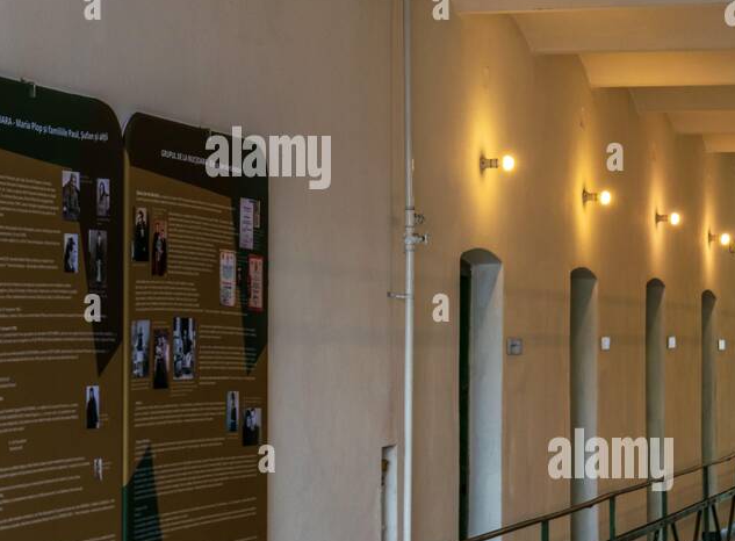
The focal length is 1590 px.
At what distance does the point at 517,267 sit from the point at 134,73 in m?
4.38

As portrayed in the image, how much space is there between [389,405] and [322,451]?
77 centimetres

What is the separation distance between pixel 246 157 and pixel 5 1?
153cm

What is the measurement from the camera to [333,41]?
19.6 feet

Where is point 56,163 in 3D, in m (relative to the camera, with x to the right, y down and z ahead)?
(-0.78, -0.27, 3.95)

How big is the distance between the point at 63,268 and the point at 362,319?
95.2 inches

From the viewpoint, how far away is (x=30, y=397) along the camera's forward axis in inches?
150

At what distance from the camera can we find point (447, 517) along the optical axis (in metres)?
7.37

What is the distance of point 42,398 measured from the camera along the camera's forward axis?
3.86m

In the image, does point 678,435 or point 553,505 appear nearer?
point 553,505

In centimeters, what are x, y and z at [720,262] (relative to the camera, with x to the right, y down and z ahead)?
(327, -7, 1505)

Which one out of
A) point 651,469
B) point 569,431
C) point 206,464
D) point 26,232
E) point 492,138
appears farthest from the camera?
point 651,469

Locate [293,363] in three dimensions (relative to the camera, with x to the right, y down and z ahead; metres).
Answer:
(-0.26, 0.33, 5.56)

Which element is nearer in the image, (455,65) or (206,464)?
(206,464)

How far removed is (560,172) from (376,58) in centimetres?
325

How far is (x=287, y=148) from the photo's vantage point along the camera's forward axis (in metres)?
5.54

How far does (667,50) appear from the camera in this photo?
8.82m

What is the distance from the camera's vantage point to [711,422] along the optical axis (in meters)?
14.4

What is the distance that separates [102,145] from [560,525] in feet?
19.5

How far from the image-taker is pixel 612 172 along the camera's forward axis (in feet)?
35.6

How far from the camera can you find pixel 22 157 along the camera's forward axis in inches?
148

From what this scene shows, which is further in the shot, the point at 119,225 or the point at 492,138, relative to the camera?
the point at 492,138

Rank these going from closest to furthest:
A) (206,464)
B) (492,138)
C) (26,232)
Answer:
(26,232) < (206,464) < (492,138)
